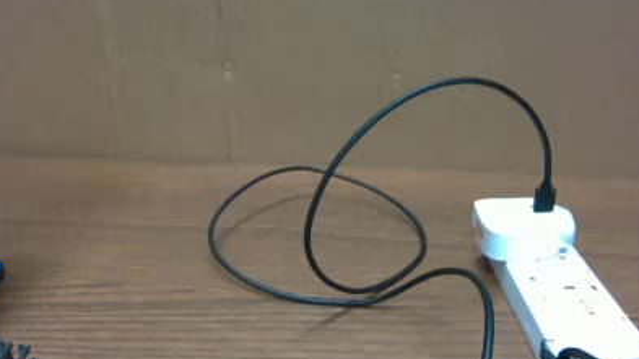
### Depth to the surface at x=402, y=307, please. In inches, please.
15.7 in

### The surface at x=535, y=106 and the surface at x=402, y=307: distance, in inches?
12.0 in

### How far off is the surface at x=109, y=39 from whoever took this picture, in inches?
23.9 in

### distance from camera to the surface at x=535, y=106, in inches?
22.8 in

